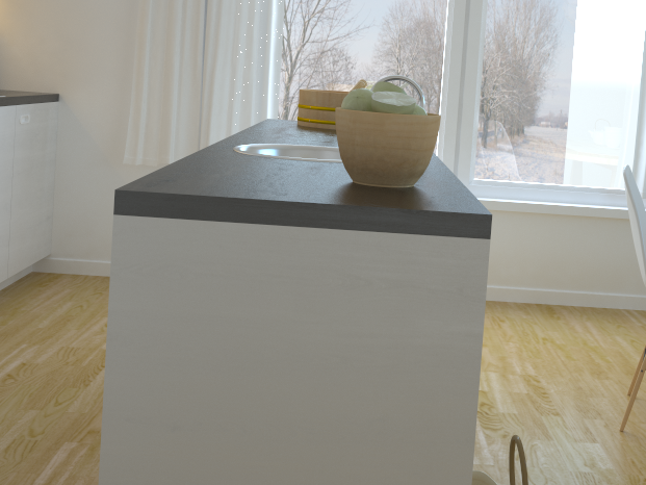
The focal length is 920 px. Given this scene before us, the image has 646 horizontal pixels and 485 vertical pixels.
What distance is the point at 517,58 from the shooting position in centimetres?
484

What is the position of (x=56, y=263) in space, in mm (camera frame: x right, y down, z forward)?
(-1405, 103, 5037)

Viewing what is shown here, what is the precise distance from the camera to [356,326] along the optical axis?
151cm

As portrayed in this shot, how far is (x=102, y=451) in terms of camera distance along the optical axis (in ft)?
5.11

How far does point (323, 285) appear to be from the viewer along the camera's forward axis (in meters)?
1.50

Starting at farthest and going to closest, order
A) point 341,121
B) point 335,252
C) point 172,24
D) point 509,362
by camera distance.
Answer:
1. point 172,24
2. point 509,362
3. point 341,121
4. point 335,252

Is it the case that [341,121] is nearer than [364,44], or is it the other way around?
[341,121]

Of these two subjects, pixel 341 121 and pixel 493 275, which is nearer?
pixel 341 121

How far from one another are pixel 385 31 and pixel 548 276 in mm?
1584

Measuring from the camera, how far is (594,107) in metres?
4.87

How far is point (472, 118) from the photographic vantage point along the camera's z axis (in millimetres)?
4878

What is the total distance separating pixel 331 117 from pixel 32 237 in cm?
203

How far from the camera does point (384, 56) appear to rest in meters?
4.87

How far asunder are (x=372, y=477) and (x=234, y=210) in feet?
1.60

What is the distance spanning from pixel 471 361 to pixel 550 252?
3564 mm

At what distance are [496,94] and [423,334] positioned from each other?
3.59 m

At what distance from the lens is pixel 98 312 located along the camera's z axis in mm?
4337

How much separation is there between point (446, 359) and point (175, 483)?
0.48m

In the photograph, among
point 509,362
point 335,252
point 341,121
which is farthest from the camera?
point 509,362

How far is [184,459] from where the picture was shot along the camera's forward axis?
5.10ft

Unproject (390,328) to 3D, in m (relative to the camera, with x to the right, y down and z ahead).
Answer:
(0.11, 0.14, 1.50)

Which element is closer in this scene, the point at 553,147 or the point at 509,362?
the point at 509,362

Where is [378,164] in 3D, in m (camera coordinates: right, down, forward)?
(0.10, -0.14, 1.70)
